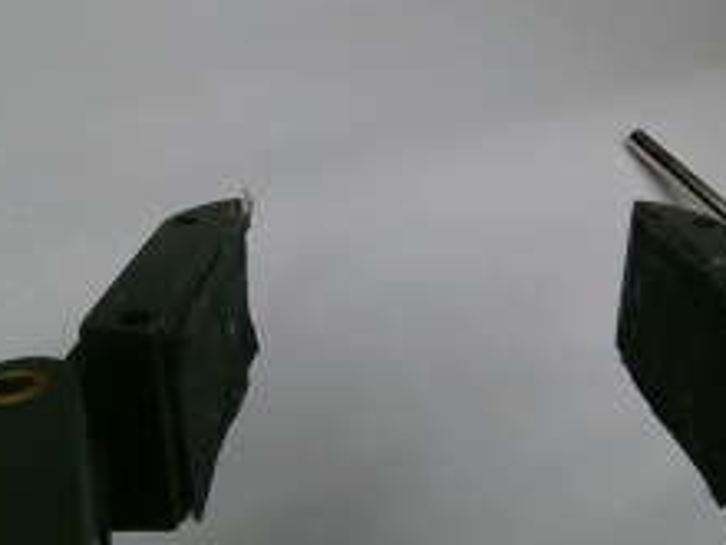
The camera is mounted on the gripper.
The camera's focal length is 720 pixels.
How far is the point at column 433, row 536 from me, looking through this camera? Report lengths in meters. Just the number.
0.137
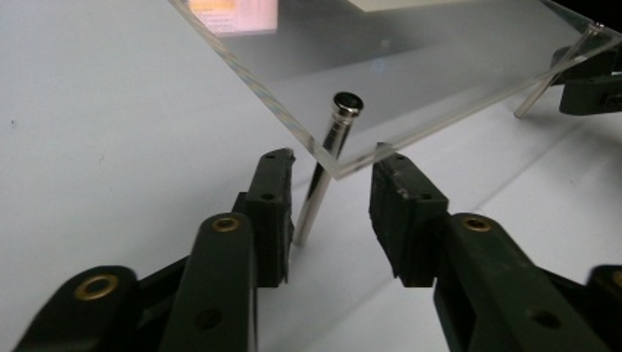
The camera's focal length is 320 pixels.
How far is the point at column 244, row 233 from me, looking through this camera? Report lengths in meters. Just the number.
0.067
